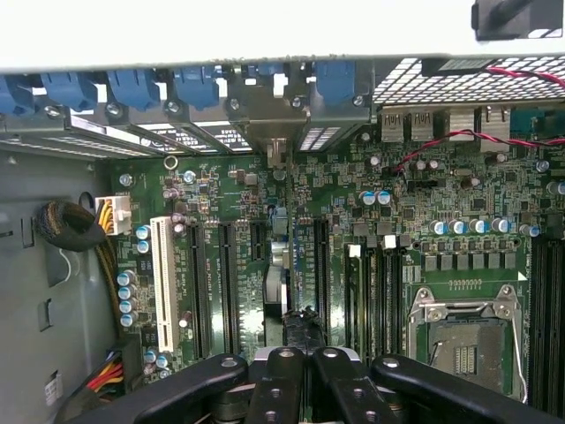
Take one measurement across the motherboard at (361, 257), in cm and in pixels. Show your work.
Actual size: about 27.6 cm
Opposite edges: (116, 246), (532, 266)
Size in the image = sqrt((532 - 116)^2 + (266 - 246)^2) = 416 px
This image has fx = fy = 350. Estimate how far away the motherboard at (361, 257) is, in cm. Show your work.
Distance = focal length * actual size / size in the image = 350 * 27.6 / 416 = 23.2 cm
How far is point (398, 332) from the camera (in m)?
0.231
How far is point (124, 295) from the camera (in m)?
0.224
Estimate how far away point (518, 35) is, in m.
0.074
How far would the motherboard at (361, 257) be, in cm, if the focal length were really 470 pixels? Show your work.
Distance = focal length * actual size / size in the image = 470 * 27.6 / 416 = 31.2 cm
